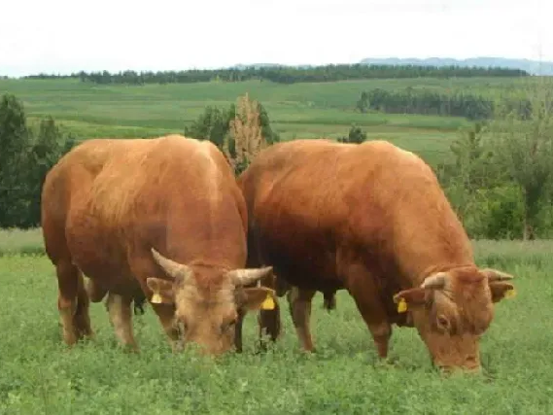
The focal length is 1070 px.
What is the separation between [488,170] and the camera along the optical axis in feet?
186

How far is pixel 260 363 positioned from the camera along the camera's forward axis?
1016 centimetres

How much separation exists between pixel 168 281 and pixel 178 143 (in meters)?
2.25

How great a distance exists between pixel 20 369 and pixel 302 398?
2.63m

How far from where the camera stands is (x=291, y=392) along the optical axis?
834cm

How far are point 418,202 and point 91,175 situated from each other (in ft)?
14.3

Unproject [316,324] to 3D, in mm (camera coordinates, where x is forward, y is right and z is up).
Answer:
(16901, 628, -1839)

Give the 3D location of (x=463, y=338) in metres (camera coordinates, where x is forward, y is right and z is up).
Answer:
(10.45, 1.82, -1.28)

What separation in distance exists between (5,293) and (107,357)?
1170 cm

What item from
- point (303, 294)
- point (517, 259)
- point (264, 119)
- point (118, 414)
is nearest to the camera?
point (118, 414)

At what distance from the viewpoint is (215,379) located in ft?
29.2

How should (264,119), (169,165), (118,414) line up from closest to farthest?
(118,414)
(169,165)
(264,119)

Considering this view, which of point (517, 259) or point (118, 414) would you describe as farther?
point (517, 259)

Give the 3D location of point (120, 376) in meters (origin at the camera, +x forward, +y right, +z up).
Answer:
(9.32, -1.35, -1.47)

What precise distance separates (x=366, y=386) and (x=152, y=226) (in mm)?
3797

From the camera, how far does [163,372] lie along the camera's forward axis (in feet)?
30.9

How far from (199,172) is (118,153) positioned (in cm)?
203

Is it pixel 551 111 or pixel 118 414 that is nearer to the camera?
pixel 118 414

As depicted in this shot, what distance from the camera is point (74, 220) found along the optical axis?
13108 millimetres

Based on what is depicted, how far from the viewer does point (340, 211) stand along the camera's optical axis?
12.1 m

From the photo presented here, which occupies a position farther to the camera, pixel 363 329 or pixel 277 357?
pixel 363 329

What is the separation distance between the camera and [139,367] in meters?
9.65

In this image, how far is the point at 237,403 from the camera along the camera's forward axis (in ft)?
27.3
